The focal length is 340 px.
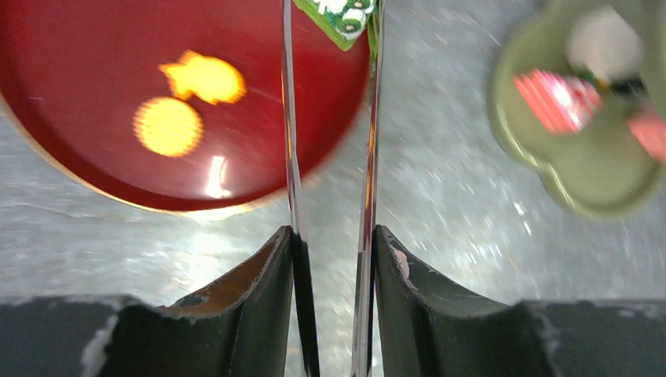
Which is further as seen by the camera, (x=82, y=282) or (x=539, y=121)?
(x=539, y=121)

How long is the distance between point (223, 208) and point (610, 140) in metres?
0.420

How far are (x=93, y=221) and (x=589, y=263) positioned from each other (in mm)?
521

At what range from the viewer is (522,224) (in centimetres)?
37.3

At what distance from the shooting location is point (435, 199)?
349 millimetres

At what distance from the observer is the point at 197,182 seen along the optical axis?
0.298 m

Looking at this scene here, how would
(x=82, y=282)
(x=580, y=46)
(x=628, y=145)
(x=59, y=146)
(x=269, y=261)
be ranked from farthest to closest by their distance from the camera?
(x=628, y=145)
(x=580, y=46)
(x=82, y=282)
(x=59, y=146)
(x=269, y=261)

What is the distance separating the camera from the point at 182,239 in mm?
304

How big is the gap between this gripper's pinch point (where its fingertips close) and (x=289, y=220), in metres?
0.178

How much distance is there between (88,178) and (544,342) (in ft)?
1.040

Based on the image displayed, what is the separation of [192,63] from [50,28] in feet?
0.366

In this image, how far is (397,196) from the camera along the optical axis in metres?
0.340

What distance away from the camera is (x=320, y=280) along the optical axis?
334 mm

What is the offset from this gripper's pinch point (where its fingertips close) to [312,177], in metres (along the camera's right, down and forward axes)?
(-0.022, -0.031, 0.173)

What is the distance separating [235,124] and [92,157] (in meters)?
0.119

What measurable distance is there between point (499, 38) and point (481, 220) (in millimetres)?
189

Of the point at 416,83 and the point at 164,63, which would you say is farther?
the point at 416,83

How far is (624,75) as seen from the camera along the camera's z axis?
13.23 inches

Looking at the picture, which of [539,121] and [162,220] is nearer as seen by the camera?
[162,220]

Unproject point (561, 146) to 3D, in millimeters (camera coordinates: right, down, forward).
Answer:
(243, -47, 367)

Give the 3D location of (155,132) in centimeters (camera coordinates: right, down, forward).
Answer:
(-14.9, -4.7, 27.6)

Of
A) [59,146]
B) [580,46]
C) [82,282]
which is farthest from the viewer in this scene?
[580,46]

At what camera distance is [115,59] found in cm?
27.6

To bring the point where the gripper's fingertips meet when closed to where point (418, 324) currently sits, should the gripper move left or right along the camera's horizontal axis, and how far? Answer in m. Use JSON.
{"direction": "right", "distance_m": 0.017}

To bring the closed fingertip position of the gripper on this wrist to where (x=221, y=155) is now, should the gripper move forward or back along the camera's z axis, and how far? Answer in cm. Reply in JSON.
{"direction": "forward", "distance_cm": 15.0}

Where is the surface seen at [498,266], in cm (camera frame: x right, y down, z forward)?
(17.6, 8.4, 37.2)

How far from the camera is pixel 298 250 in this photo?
0.442ft
